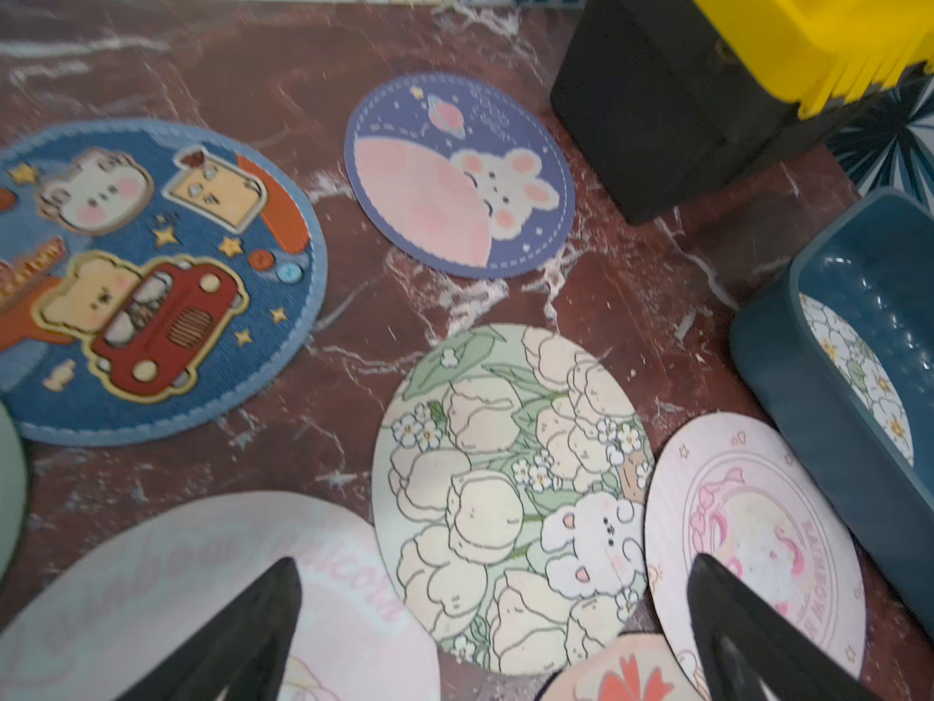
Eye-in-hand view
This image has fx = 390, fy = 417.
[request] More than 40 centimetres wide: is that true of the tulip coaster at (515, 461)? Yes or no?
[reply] No
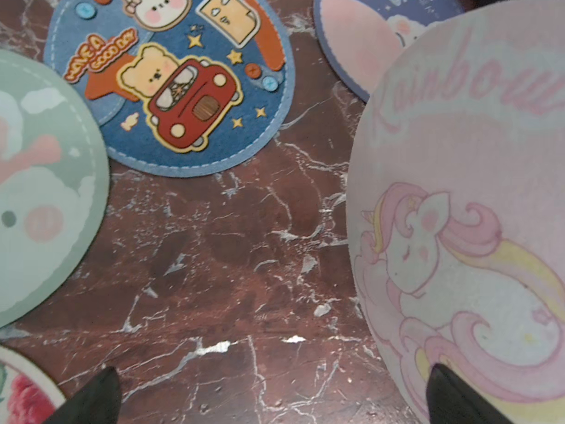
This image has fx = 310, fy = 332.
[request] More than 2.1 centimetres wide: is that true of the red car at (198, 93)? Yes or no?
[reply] Yes
